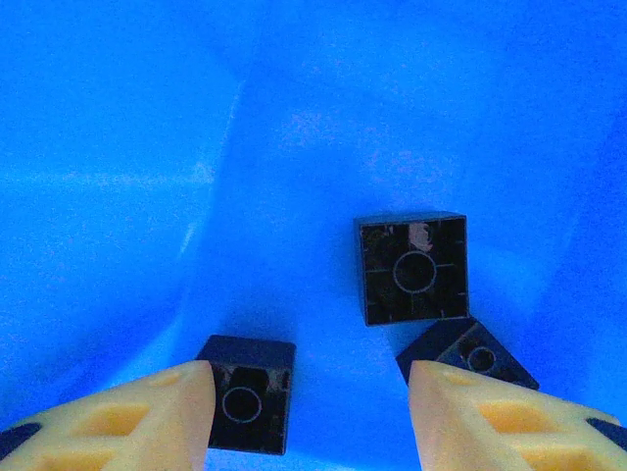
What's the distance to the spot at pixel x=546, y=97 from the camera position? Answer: The camera is 5.2 in from the spot at pixel x=546, y=97.
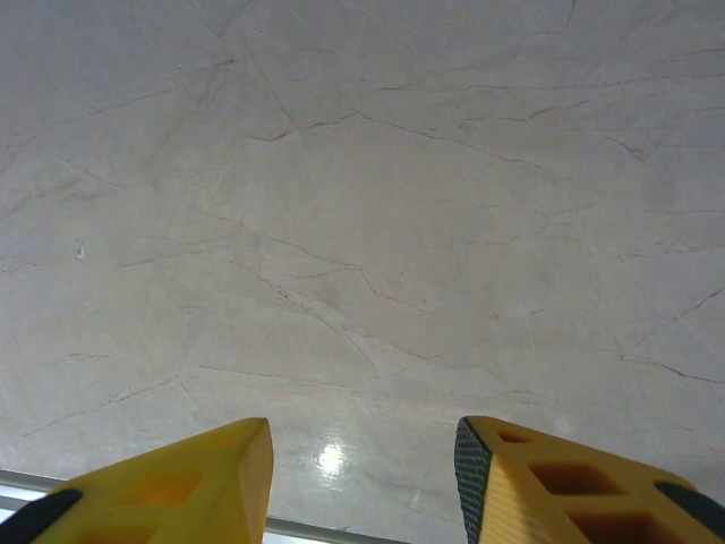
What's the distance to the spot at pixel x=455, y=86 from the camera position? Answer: The camera is 9.2 in from the spot at pixel x=455, y=86.
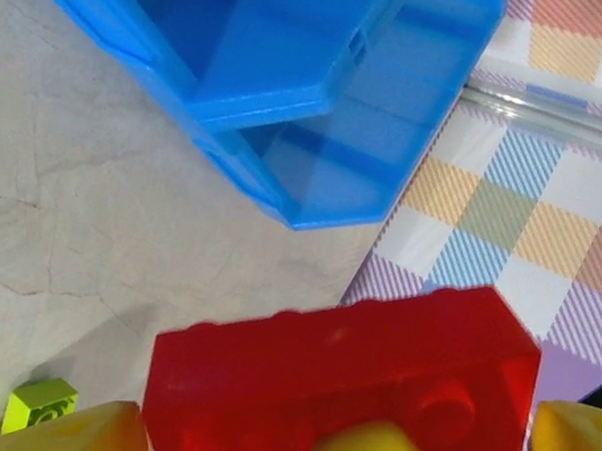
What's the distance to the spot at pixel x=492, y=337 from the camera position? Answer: The camera is 3.5 in from the spot at pixel x=492, y=337.
